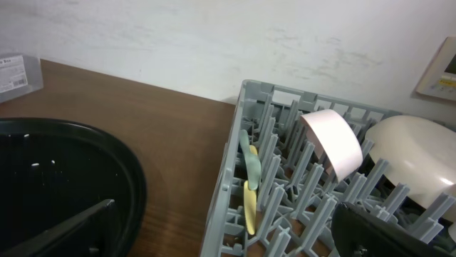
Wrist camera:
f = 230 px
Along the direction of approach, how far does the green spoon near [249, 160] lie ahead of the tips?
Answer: Around 23.1 cm
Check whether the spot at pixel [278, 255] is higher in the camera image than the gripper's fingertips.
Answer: No
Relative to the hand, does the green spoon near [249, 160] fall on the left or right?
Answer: Right
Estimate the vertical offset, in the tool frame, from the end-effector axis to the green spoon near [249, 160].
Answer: 12.3 cm down
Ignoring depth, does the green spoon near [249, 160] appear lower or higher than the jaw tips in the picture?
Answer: Higher
